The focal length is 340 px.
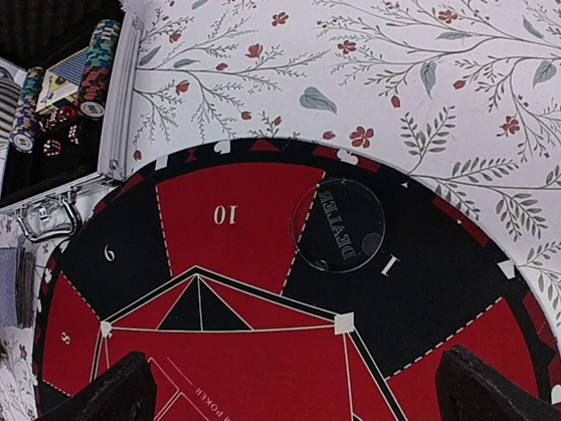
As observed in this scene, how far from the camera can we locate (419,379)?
180 millimetres

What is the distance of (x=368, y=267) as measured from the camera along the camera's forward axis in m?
0.205

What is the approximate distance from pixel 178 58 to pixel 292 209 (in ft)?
0.647

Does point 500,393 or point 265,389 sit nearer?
point 500,393

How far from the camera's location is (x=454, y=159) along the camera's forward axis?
0.202m

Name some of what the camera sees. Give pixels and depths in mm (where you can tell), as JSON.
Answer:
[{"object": "silver-edged black case", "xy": [120, 89], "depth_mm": 293}, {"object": "clear round dealer disc", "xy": [339, 223]}]

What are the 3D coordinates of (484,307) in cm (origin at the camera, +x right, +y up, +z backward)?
(12.2, -6.0, -17.6)

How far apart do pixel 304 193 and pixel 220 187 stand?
6.4cm

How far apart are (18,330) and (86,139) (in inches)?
9.66

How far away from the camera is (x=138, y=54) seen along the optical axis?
0.328 metres

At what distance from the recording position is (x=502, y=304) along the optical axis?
0.173 m

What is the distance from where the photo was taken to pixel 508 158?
19.0 cm

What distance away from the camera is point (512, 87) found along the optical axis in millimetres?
197

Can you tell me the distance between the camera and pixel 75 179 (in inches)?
10.55

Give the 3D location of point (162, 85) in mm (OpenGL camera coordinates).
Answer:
(-114, 119, -302)

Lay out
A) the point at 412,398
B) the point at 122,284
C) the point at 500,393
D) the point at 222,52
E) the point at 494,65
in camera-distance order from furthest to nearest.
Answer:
the point at 222,52 > the point at 122,284 > the point at 494,65 > the point at 412,398 > the point at 500,393

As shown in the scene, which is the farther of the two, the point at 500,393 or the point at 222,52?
the point at 222,52

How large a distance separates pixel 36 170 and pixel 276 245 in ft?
1.028
